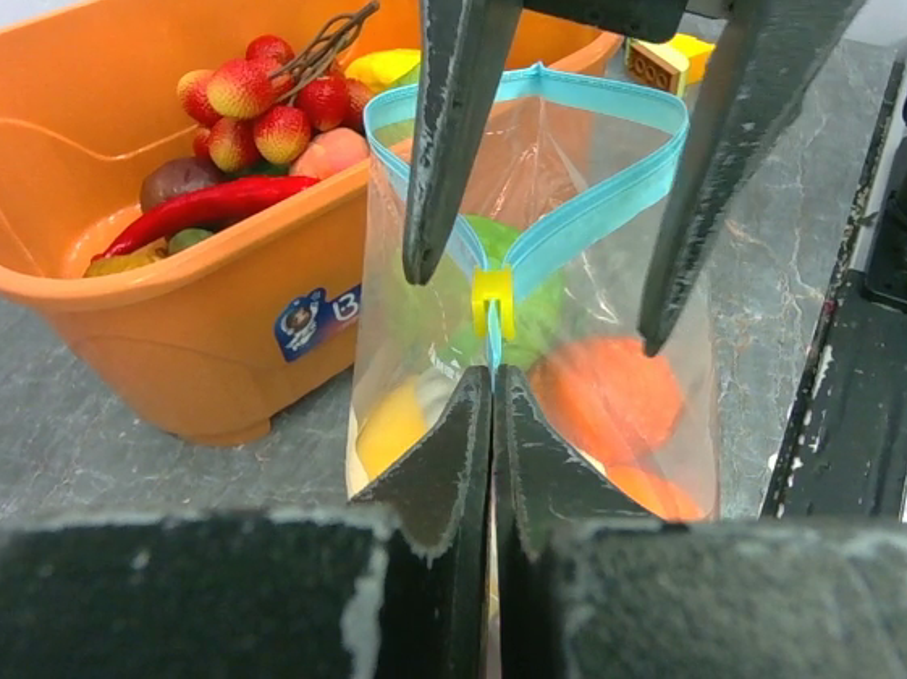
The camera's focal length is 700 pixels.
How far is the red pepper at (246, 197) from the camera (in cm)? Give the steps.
Actual size: about 13.3 cm
Opposite edges: (122, 233), (316, 178)
Apparent size = sqrt((316 - 122)^2 + (233 - 178)^2) = 202 px
Distance = focal length * actual size / apparent size = 700 * 13.3 / 202 = 46.1 cm
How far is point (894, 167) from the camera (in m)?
0.568
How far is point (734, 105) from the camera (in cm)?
11.5
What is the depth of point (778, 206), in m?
0.549
